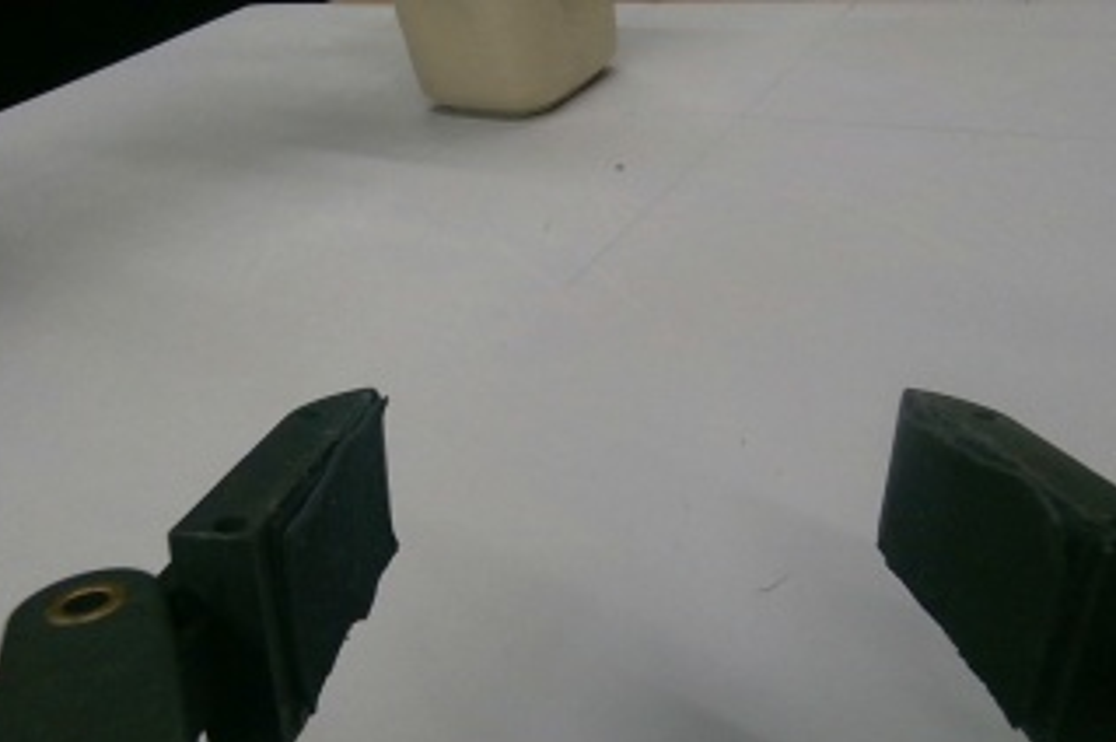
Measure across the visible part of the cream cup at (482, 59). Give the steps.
Real size ≈ 9.4 cm
Opposite edges: (411, 59), (613, 59)
Size in pixels = 613 - 411 = 202 px
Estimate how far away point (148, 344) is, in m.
0.251
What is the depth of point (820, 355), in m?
0.192
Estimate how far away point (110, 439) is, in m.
0.215
